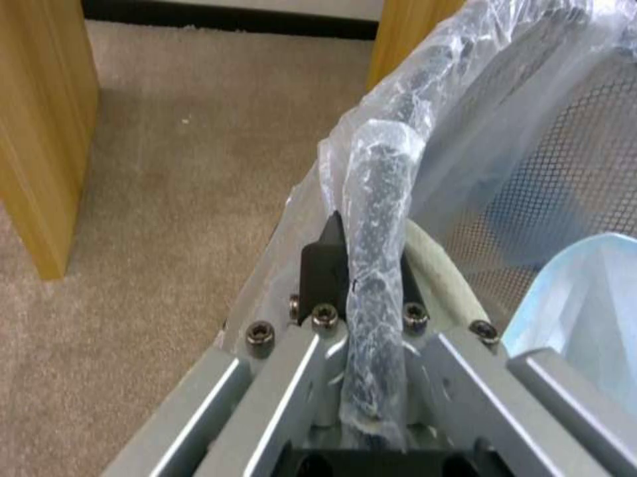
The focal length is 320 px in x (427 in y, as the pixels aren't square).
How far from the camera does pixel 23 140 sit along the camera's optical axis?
31.7 cm

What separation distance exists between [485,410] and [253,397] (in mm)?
51

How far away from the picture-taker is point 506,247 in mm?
207

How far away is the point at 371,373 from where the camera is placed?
0.298ft

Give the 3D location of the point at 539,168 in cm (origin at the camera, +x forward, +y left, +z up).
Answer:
(18.1, -12.5, 3.0)

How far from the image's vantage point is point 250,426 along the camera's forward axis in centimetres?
6.6

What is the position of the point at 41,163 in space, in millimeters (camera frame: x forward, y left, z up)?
(350, 303, 63)

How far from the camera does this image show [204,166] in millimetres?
573

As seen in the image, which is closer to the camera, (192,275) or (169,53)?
(192,275)

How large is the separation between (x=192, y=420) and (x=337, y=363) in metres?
0.041

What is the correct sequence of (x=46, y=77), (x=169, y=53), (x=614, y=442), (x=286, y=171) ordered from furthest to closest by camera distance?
(x=169, y=53)
(x=286, y=171)
(x=46, y=77)
(x=614, y=442)

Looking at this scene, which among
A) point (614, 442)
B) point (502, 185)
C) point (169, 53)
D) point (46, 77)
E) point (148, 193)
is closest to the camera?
point (614, 442)

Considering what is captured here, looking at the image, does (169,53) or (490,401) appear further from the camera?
(169,53)

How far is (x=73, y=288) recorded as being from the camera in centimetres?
40.7

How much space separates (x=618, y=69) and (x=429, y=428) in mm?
153

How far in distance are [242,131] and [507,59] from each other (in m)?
0.574

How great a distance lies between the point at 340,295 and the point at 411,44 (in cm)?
68.0

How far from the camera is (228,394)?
8.0cm

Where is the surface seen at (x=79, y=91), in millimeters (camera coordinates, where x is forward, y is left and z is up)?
(494, 369, 172)

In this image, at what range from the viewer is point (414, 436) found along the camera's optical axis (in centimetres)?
9.2

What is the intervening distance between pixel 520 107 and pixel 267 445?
0.529 feet

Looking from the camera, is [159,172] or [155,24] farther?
[155,24]

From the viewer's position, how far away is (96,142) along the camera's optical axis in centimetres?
55.1
